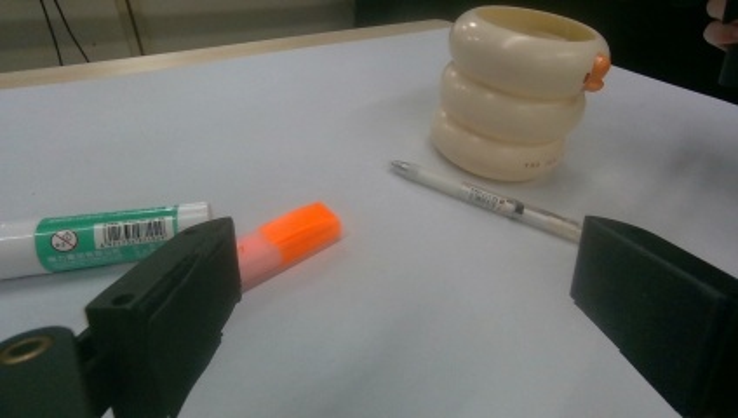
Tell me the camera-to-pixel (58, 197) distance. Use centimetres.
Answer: 21.8
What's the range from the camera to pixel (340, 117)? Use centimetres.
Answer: 32.6
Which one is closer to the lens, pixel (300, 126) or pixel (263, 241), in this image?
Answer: pixel (263, 241)
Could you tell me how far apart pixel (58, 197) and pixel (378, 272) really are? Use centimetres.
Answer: 19.1
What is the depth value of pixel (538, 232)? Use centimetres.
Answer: 23.9
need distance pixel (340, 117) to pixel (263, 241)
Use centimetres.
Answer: 16.7
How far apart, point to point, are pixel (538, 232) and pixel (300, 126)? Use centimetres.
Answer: 19.5
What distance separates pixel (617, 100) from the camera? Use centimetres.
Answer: 42.8
